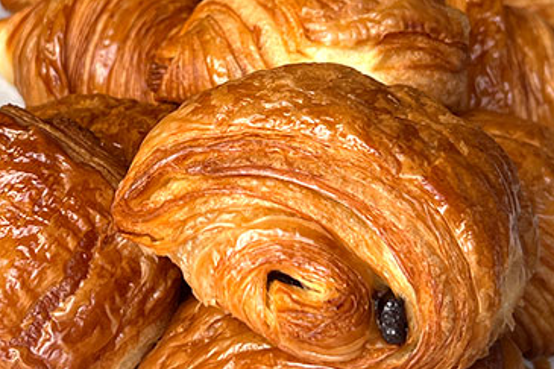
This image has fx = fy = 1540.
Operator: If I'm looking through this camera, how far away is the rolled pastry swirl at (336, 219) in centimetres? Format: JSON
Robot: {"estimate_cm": 34.5}
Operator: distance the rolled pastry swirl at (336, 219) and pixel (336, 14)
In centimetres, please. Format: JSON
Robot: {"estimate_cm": 10.4}
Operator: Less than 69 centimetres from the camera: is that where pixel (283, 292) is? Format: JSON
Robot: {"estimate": true}
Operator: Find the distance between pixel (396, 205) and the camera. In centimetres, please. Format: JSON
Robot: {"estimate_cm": 34.3}
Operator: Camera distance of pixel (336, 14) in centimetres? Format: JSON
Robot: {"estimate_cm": 43.5}
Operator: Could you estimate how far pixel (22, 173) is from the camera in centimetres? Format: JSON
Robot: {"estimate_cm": 39.9}
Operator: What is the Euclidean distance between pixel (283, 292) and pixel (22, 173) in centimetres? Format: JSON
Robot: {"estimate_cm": 8.8}
